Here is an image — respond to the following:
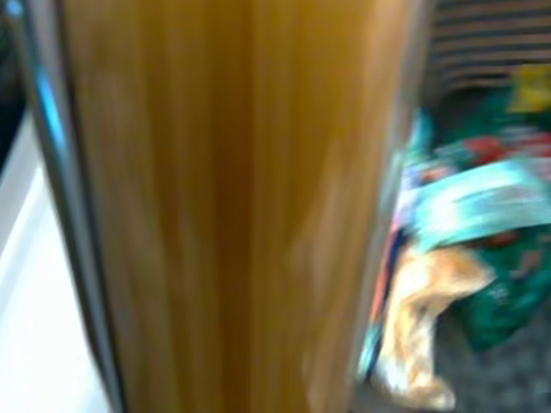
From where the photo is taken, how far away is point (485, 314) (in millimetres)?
415

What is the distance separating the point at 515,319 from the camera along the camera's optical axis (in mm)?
408

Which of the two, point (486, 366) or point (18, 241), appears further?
point (486, 366)

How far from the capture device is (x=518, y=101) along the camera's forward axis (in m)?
0.452

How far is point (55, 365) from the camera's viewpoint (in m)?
0.432

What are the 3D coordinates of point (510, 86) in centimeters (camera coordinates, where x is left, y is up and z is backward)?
(-24.4, 12.6, -45.5)

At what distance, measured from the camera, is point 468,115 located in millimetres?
470

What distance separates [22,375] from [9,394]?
27 mm

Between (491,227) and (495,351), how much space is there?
4.89 inches

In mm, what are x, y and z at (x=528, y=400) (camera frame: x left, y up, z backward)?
(-236, -182, -402)

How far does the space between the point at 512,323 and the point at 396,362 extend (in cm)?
11.4

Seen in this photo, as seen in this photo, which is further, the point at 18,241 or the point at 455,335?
the point at 455,335

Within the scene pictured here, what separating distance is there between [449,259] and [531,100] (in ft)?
0.608

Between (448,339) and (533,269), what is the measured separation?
0.358 ft

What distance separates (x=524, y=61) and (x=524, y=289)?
0.222 meters

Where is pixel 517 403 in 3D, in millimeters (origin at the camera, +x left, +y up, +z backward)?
(-228, -187, -406)

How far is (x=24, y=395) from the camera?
42.5 centimetres

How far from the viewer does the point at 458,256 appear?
1.384 feet

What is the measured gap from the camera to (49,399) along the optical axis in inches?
17.37

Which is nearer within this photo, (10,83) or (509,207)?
(10,83)

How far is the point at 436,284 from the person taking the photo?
421 millimetres
